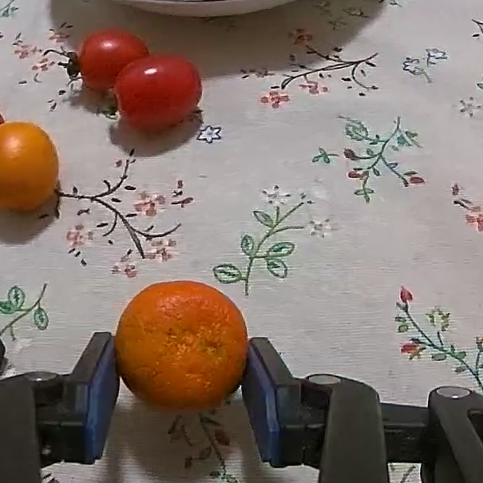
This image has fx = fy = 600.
Question: Is a small rightward camera yaw a good way to centre the small round red tomato seen at [160, 91]?
A. yes B. no
Answer: B

Question: Would you need to add to the small round red tomato seen at [160, 91]'s x-coordinate to reach the centre's x?
A. no B. yes
Answer: B

Question: Gust hitting the floral cloth seen at [426, 174] on its outward-facing side: would it move right or left in the photo?
A. right B. left
Answer: B

